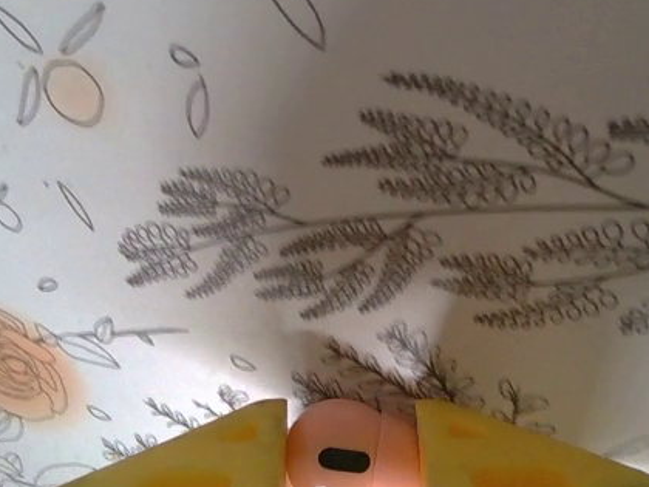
- The surface at (586, 47) — depth? (Unit: metres) A rough figure will do. Answer in a sentence.
- Judging by eye, the surface at (586, 47) is 0.06 metres from the camera.
- The surface at (163, 184) and the surface at (628, 337): distance? (Unit: metres) A rough figure will do. Answer in a sentence.
- The straight-line distance between the surface at (163, 184) and the surface at (628, 337) is 0.07 metres.
- Where along the depth axis is the surface at (628, 337), counting from the camera? (Unit: metres) A rough figure will do. Answer in a sentence.
- Measured from the camera, the surface at (628, 337) is 0.08 metres away.
- Tell me the distance from the camera to the surface at (561, 25). (Unit: metres) A rough figure will do. Answer in a sentence.
- The camera is separated from the surface at (561, 25) by 0.06 metres.
- Depth of the surface at (546, 248) from the viewer? (Unit: metres) A rough figure will do. Answer in a sentence.
- The z-distance from the camera to the surface at (546, 248) is 0.07 metres.
